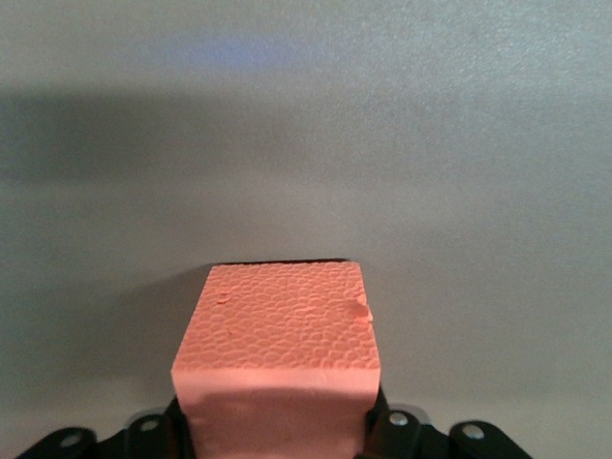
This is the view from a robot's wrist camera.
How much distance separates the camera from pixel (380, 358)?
Roughly 18.8 centimetres
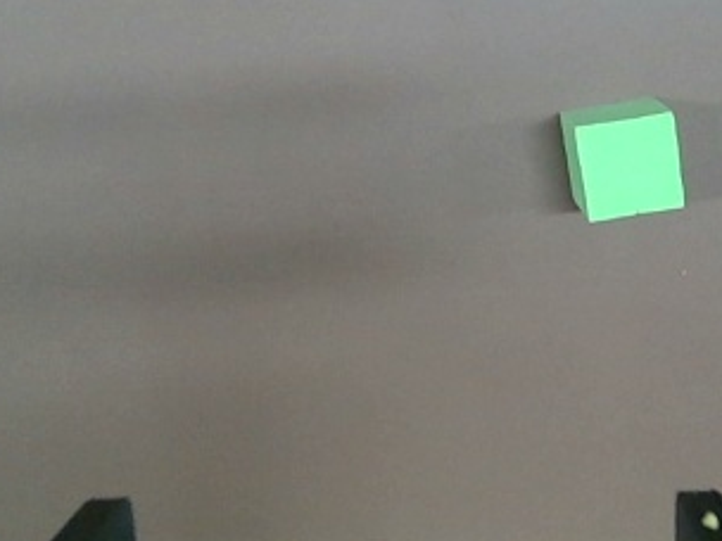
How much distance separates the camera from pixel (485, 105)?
Roughly 57.9 centimetres
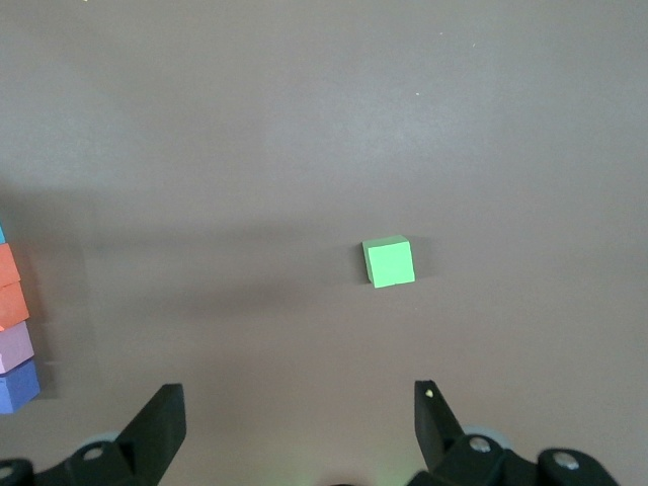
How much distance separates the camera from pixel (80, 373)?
Roughly 64.8 centimetres
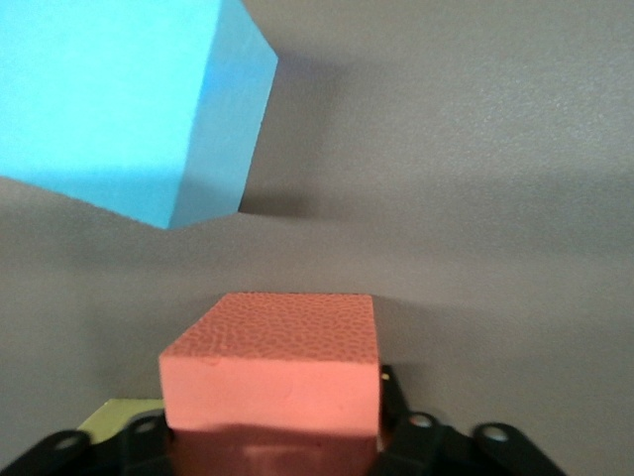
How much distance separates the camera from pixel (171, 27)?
Roughly 8.8 centimetres
